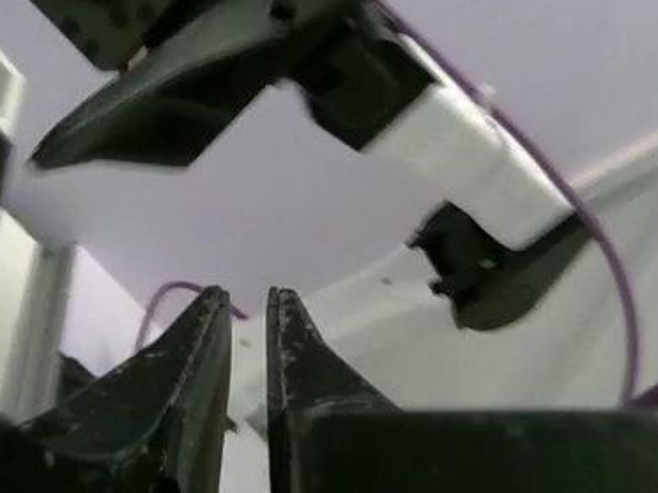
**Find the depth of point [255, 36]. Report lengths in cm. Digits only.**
19.4

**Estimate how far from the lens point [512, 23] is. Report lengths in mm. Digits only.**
765

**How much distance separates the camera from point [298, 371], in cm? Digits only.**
9.5

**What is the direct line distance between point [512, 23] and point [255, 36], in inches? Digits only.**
25.2

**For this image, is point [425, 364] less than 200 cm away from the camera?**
Yes

